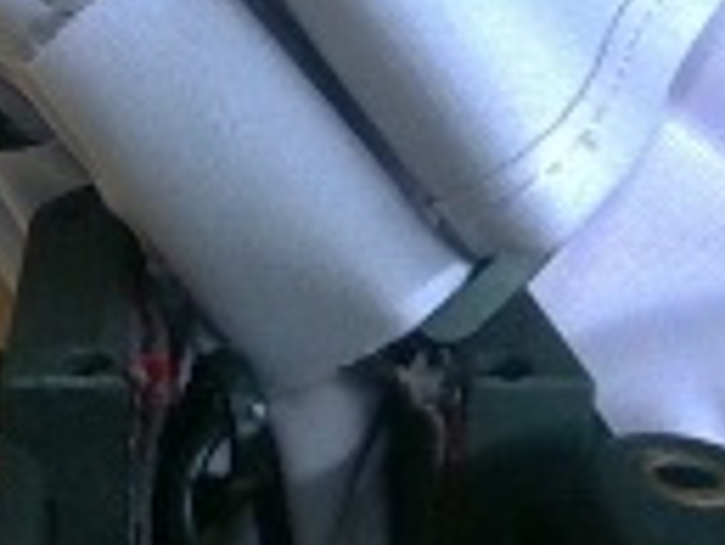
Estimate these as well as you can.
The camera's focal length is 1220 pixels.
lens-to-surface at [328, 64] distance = 8.1 cm
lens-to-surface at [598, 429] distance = 8.1 cm
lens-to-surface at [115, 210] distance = 8.7 cm
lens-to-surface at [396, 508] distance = 8.7 cm
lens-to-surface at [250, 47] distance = 8.0 cm
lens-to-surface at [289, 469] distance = 8.7 cm
